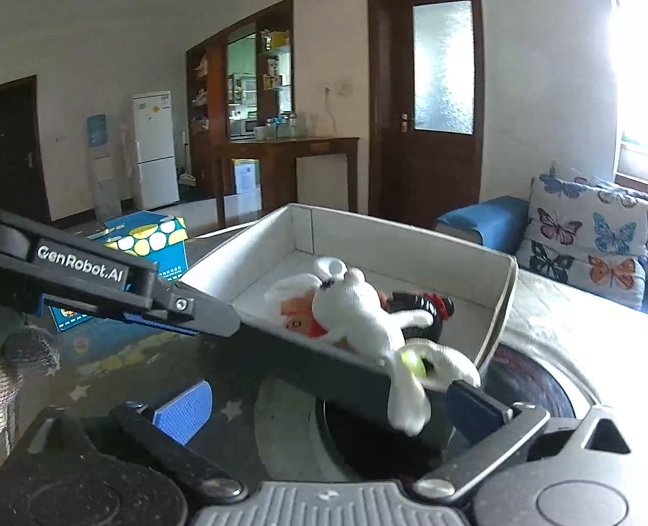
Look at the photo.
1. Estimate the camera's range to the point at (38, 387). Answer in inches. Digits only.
10.9
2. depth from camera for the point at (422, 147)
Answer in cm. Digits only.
242.8
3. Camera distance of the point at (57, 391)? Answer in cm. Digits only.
27.6
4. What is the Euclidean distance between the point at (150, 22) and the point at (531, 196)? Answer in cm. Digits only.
488.2
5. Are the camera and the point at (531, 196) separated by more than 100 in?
No.
